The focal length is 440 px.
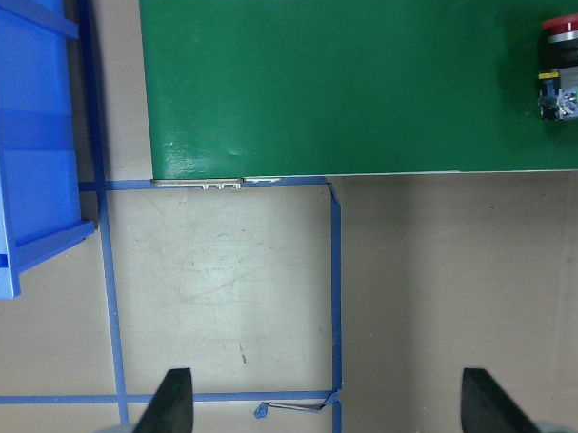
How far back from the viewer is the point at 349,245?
460 millimetres

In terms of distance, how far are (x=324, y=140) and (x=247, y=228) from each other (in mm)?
137

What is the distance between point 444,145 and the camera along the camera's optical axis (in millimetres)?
372

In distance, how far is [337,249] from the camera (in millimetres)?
462

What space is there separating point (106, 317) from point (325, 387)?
25.1cm

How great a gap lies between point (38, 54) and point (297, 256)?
0.977 feet

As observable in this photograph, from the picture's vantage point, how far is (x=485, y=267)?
0.461m

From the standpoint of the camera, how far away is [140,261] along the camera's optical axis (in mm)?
468

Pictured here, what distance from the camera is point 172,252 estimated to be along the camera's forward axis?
0.466 m

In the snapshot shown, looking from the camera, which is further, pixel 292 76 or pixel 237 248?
pixel 237 248

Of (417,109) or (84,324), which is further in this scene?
(84,324)

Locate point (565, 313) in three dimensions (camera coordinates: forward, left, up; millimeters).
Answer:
(469, -297, -105)

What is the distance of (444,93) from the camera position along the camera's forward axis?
14.43 inches

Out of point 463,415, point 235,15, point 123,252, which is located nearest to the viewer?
point 463,415

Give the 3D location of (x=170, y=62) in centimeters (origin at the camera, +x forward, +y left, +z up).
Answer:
(36.7, 9.7, 12.7)

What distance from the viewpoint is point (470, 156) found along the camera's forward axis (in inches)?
14.67

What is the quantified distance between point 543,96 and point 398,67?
121mm

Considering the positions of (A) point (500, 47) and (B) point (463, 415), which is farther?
(A) point (500, 47)

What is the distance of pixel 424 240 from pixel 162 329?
0.971 ft

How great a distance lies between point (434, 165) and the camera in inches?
14.71

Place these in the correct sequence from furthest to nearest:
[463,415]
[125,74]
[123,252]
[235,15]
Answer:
[123,252]
[125,74]
[235,15]
[463,415]

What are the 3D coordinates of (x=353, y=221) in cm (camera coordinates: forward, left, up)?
(45.6, -6.7, -0.5)

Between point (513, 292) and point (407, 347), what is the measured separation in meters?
0.128
